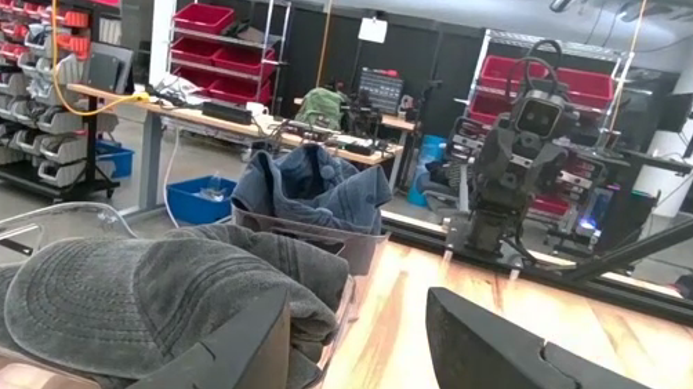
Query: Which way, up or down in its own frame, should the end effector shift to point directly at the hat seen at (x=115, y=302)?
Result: down
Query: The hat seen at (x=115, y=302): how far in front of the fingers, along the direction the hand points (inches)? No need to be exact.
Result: 4 inches
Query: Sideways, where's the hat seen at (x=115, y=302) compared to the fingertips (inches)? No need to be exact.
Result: 5 inches left
